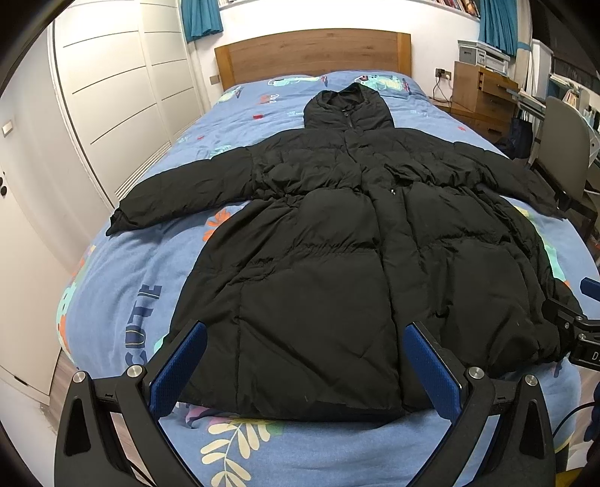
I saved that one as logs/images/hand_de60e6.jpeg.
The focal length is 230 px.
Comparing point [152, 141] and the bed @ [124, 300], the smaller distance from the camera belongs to the bed @ [124, 300].
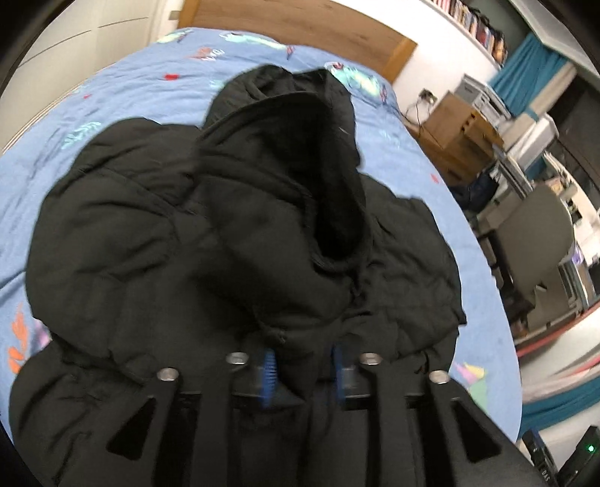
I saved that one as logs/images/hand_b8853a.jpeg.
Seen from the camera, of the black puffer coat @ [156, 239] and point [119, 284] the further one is the black puffer coat @ [156, 239].
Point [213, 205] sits 94 mm from the camera.
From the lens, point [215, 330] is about 142 mm away.
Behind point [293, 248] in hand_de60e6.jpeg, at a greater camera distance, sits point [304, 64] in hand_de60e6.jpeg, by 1075 mm.
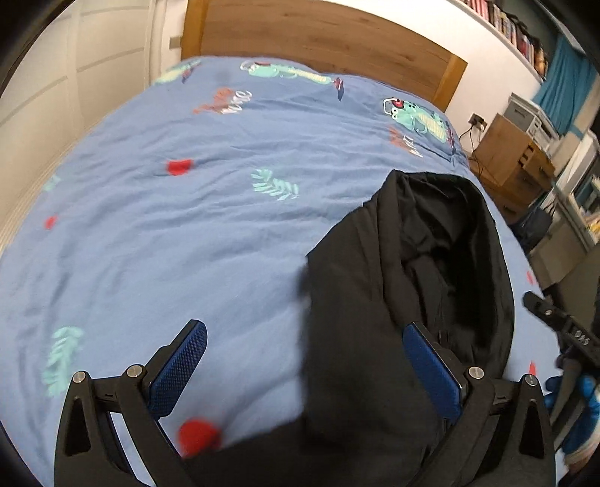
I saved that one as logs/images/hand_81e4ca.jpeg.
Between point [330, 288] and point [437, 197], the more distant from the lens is point [437, 197].
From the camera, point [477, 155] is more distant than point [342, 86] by 552 mm.
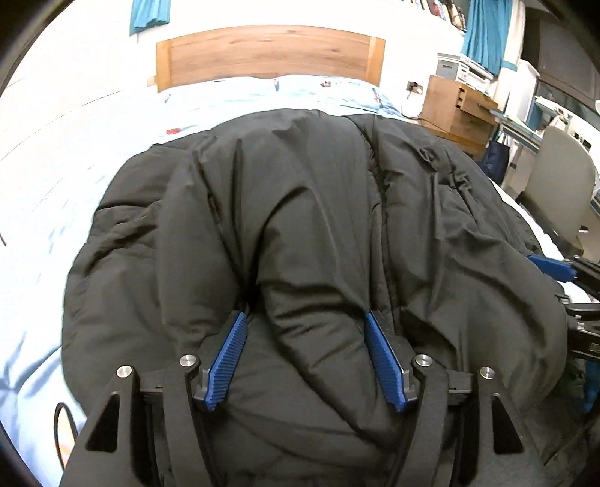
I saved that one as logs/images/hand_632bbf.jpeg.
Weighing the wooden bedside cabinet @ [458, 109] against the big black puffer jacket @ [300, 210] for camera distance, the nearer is the big black puffer jacket.
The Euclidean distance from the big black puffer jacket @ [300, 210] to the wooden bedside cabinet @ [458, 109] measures 1735 mm.
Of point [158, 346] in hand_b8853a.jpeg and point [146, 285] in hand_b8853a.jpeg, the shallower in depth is point [158, 346] in hand_b8853a.jpeg.
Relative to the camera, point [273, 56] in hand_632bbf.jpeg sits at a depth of 1059 mm.
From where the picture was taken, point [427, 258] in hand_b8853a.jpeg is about 231 mm away.
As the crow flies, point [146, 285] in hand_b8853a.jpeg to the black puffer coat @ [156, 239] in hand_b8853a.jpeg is 42 mm.
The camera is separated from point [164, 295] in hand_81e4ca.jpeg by 205 mm.
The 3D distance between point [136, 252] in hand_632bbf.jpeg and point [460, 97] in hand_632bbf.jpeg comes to 1802 mm.
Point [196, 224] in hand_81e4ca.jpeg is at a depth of 266 mm.
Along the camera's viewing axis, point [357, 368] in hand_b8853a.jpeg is 77 mm out.
